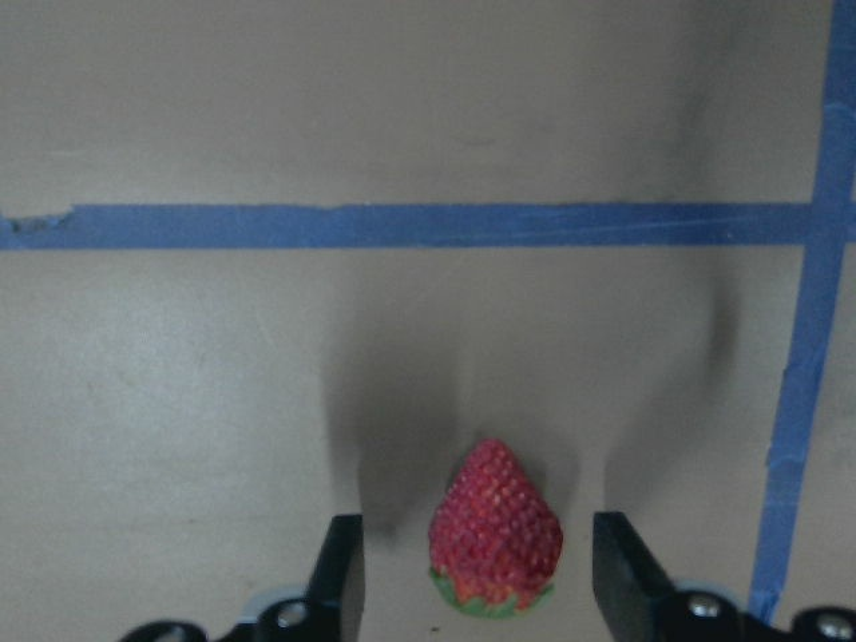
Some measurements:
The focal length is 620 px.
1. would the strawberry be more than 7.5 centimetres across
No
2. What's the distance from my viewpoint to the strawberry?
Around 13.5 centimetres
